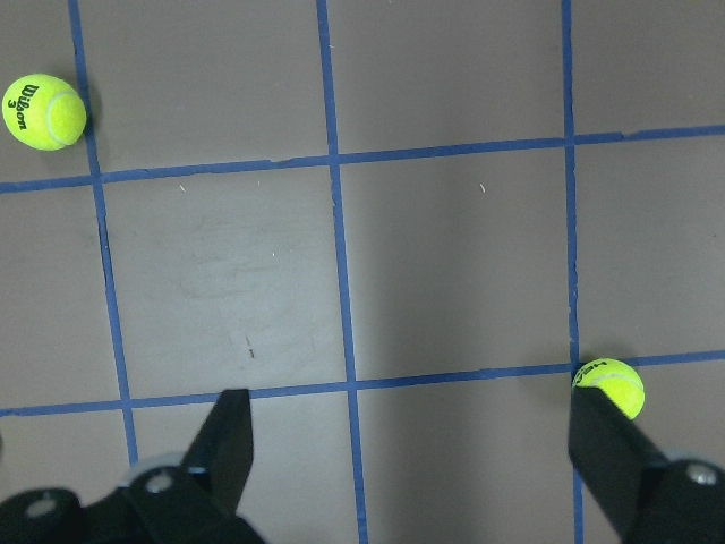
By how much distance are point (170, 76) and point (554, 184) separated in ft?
1.30

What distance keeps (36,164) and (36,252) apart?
0.09m

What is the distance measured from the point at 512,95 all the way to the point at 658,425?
15.20 inches

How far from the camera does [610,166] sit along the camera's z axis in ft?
1.77

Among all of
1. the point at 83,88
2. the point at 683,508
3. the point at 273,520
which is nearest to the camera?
the point at 683,508

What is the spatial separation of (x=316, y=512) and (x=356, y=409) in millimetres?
125

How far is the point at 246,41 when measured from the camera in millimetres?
517

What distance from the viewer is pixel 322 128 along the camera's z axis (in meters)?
0.53

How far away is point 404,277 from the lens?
0.55 metres

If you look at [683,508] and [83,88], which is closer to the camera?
[683,508]

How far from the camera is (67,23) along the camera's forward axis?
51.0 cm

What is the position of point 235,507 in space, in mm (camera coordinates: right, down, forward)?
(-32, 56, 125)

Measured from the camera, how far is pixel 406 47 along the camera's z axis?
0.52 m

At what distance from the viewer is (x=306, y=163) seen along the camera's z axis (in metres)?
0.53

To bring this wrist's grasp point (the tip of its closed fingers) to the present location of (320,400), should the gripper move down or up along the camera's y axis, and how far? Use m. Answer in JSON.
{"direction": "down", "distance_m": 0.100}

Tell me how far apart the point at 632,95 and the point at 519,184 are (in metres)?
0.14

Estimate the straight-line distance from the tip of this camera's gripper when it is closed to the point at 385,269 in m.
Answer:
0.39

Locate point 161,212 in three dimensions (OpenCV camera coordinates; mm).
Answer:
(-212, -58, 534)

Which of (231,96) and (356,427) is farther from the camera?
(356,427)

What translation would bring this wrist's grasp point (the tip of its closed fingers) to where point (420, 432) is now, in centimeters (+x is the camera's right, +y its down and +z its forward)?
(4.1, 13.5, 40.9)

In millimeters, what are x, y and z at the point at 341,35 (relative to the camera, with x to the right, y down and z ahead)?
(-30, -230, 518)

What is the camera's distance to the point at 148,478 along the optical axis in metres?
0.10

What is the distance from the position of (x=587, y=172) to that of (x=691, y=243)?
5.30 inches

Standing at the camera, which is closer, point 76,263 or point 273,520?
point 76,263

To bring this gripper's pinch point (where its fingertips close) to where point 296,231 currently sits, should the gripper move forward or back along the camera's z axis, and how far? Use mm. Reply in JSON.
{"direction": "forward", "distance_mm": 381}

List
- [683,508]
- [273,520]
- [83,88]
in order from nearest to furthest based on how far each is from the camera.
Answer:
[683,508], [83,88], [273,520]

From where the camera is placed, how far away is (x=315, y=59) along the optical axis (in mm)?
520
